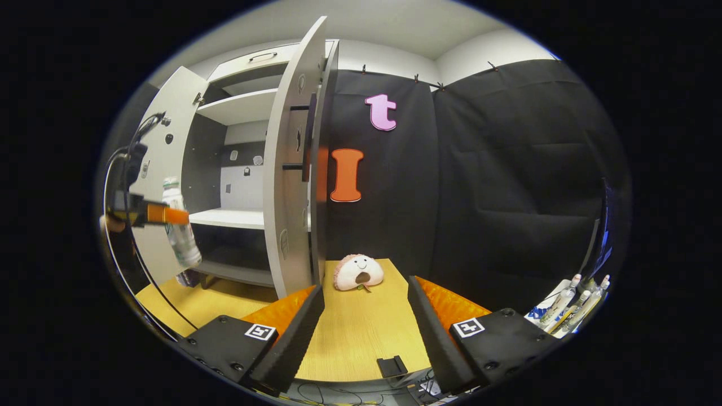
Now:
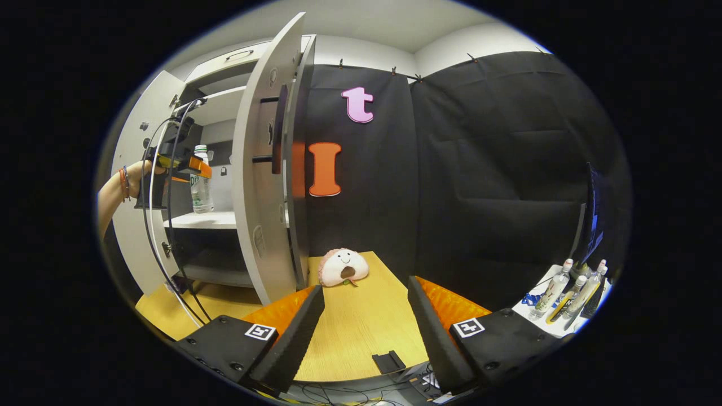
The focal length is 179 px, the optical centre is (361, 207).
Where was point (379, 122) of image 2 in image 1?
[401, 130]
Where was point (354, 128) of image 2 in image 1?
[377, 136]
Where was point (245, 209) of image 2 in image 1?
[274, 213]
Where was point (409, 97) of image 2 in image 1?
[432, 105]
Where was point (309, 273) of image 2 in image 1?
[325, 276]
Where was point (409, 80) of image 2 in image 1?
[432, 88]
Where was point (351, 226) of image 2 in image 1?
[369, 233]
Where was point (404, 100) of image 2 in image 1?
[427, 109]
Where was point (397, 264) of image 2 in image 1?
[412, 272]
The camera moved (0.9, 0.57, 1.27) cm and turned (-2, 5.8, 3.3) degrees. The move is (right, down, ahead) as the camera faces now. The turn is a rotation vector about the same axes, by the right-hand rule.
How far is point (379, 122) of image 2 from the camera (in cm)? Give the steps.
Match in image 1: (401, 130)
Lens distortion: too large to triangulate
Estimated depth ≈ 95.9 cm
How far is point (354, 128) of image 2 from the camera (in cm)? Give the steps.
Match in image 1: (377, 136)
Lens distortion: too large to triangulate
Estimated depth ≈ 91.2 cm
